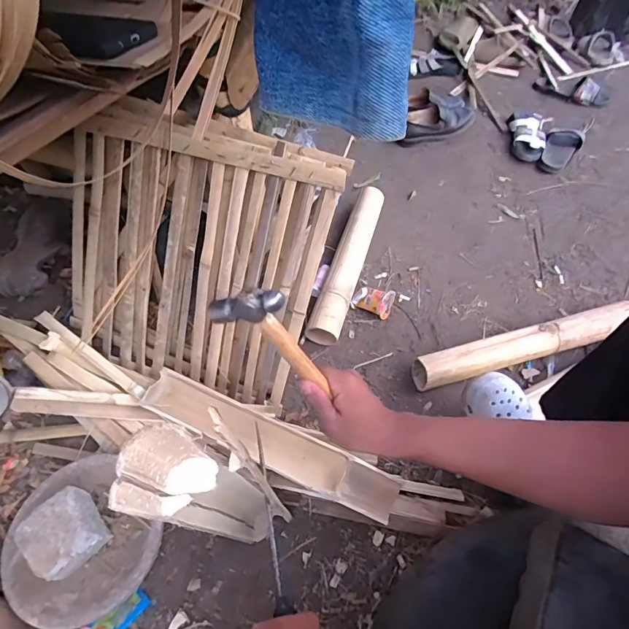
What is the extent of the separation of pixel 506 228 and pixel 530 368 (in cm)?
45.5

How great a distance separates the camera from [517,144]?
1.298 metres

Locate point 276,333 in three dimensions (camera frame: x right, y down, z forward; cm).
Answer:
(-3.6, 1.8, 39.0)

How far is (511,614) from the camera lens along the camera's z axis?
0.483 meters

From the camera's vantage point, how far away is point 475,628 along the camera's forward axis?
483 mm

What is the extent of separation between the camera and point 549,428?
0.408 m

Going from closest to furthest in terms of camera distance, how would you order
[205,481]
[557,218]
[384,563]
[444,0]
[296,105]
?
[296,105] → [205,481] → [384,563] → [557,218] → [444,0]

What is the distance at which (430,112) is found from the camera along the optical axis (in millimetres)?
1331

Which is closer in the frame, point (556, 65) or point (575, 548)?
point (575, 548)

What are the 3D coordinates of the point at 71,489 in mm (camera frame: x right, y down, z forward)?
(-398, 287, 670)

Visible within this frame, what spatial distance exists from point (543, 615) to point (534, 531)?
0.320 feet

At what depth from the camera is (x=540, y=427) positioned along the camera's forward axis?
0.412m

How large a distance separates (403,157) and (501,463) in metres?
1.109

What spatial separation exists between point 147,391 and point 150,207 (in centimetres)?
35.3

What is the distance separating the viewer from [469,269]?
1.083 metres

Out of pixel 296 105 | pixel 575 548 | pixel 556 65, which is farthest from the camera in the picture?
pixel 556 65

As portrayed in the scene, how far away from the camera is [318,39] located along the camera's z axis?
0.182m

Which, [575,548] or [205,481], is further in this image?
[575,548]

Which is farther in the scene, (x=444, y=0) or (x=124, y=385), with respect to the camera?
(x=444, y=0)

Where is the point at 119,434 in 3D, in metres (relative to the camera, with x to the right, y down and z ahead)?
(-0.379, 0.233, 0.795)

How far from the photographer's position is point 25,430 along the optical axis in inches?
32.74

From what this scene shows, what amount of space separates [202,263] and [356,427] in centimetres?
47.2

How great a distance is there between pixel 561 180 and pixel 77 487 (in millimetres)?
1490
